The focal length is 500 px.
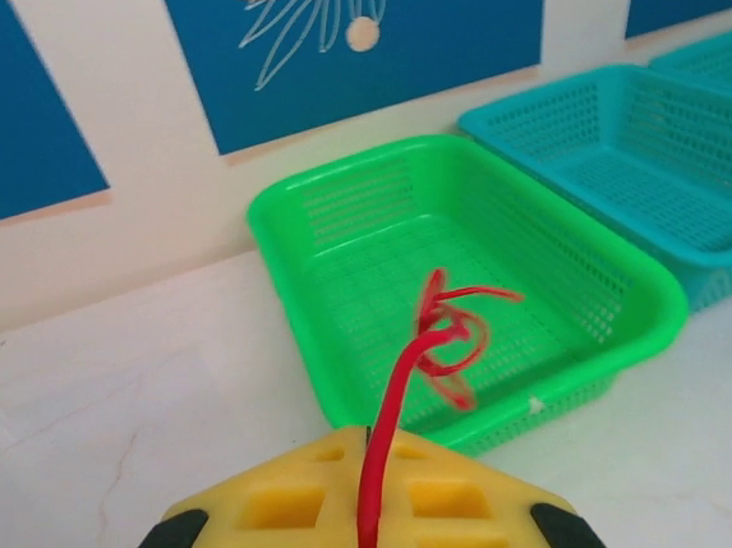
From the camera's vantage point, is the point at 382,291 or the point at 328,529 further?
the point at 382,291

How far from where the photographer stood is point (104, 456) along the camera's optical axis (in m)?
0.428

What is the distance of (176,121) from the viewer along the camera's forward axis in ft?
1.737

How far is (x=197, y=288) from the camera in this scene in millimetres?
590

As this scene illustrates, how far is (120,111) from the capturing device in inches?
19.95

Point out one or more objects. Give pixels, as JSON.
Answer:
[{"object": "single cable", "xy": [404, 371]}]

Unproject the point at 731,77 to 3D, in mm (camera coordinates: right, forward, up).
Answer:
(506, 687, 272)

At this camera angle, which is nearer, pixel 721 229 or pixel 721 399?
pixel 721 399

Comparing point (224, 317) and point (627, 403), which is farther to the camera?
point (224, 317)

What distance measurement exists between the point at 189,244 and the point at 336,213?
0.619 ft

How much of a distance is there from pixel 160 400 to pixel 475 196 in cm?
38.2

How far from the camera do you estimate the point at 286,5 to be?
50.0 cm

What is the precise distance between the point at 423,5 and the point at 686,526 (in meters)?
0.526

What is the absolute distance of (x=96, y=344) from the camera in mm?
541

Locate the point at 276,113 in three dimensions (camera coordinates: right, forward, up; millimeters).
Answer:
(-100, 559, 180)

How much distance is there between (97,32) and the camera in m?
0.462

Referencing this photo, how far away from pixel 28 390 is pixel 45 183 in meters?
0.215

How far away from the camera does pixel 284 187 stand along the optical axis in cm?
54.7
